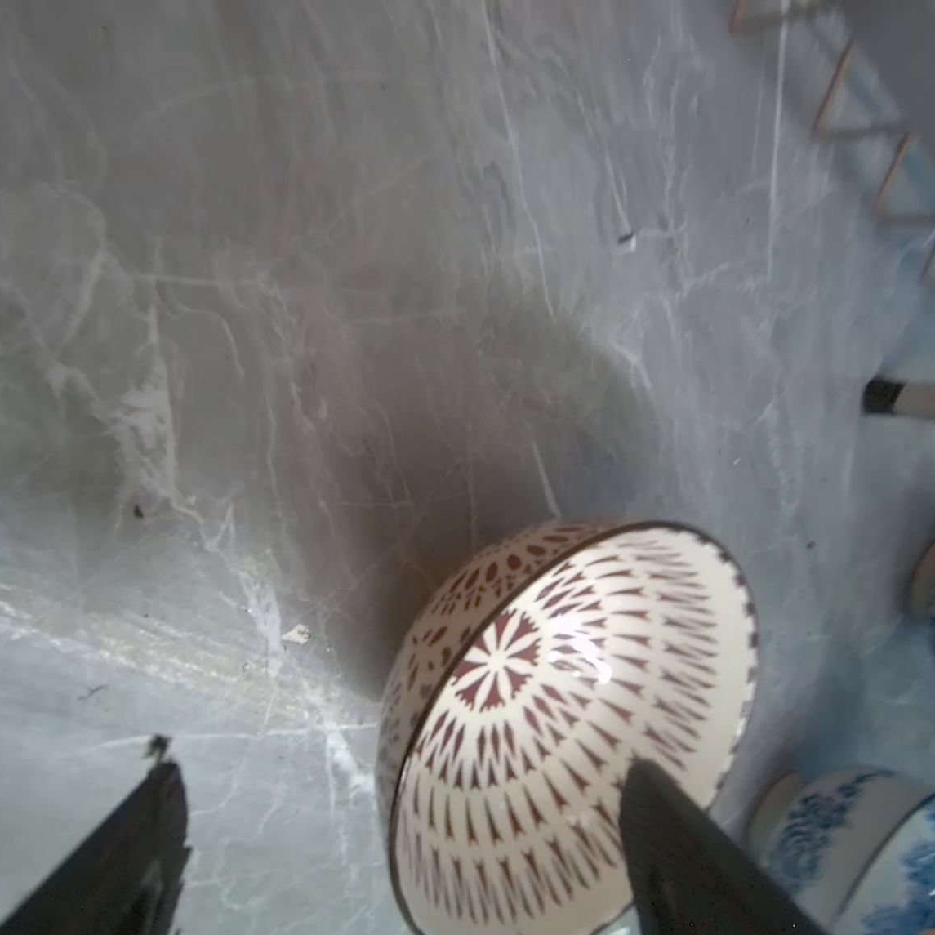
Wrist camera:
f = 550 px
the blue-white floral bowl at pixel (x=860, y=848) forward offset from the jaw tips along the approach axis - 8.6 cm.
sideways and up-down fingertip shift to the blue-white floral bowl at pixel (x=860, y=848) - Right: 20.3 cm, then down: 15.8 cm.
